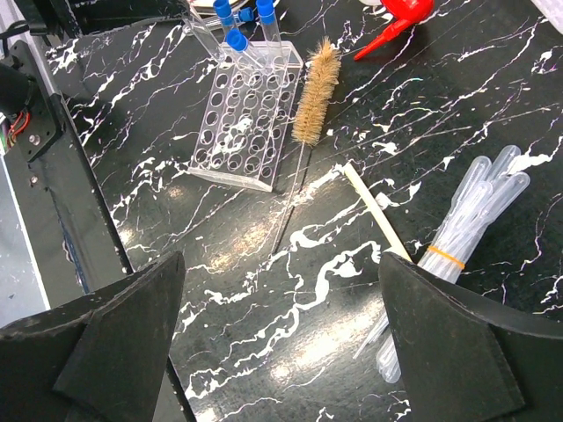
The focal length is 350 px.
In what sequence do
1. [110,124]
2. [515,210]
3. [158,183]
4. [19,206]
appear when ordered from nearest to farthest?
[515,210] < [158,183] < [110,124] < [19,206]

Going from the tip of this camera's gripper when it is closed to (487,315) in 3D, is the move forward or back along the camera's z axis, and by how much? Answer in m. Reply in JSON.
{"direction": "back", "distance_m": 0.071}

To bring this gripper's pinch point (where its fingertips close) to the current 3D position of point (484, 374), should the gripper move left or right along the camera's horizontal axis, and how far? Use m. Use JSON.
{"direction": "right", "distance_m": 0.043}

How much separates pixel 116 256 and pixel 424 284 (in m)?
0.37

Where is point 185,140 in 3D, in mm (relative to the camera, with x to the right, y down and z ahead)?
(-109, -82, 376)

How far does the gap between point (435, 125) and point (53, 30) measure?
28.5 cm

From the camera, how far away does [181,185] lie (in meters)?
0.37

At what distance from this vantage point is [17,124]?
476mm

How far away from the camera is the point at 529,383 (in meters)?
0.06

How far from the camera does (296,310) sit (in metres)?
0.30

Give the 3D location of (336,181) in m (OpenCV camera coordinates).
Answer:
(0.045, -0.029, 0.305)

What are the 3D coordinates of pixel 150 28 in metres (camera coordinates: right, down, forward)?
(-0.166, -0.231, 0.423)

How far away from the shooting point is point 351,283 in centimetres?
28.7

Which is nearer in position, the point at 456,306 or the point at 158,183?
the point at 456,306

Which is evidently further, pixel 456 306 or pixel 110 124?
pixel 110 124

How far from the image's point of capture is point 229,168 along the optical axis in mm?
343

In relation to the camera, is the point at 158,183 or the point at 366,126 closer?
the point at 366,126

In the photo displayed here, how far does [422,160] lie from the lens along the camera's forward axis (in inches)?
11.03

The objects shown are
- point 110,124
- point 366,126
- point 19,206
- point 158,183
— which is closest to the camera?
point 366,126

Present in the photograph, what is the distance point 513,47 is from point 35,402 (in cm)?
34.7

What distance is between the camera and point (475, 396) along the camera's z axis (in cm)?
7.4

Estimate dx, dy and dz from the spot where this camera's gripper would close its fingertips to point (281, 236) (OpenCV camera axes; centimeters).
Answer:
(-0.1, 0.1, 16.7)

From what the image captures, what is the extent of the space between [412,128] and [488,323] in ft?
0.80

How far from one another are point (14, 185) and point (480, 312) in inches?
22.84

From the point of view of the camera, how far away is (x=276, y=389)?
297mm

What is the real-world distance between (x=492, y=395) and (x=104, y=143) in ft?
1.51

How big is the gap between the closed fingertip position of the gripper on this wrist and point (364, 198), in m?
0.15
